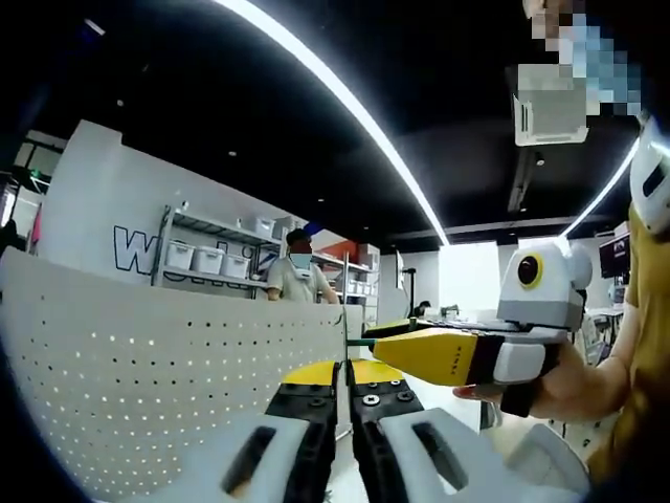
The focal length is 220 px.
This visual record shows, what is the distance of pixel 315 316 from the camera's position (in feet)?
1.339

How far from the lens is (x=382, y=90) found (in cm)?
154.1

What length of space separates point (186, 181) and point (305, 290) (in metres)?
2.150

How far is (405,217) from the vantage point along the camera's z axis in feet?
14.019

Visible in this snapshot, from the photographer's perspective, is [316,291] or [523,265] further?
[316,291]

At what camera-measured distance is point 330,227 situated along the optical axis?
463.8 centimetres

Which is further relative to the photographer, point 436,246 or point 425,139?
point 436,246

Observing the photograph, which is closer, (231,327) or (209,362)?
(209,362)

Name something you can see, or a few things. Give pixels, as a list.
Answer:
- white perforated mounting plate (157, 356)

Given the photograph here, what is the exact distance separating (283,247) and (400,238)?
130.40 inches

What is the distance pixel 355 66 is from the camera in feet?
4.262

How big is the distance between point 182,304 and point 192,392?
0.117 m

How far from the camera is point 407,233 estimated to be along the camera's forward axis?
5071 mm

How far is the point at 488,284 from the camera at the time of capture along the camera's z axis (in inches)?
182.14

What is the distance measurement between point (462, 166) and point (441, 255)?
10.862ft

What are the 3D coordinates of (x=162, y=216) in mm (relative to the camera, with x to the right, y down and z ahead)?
(-2087, -474, 1994)

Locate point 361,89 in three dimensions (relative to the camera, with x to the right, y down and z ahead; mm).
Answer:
(208, -1479, 1556)

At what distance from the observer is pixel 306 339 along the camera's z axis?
381 millimetres
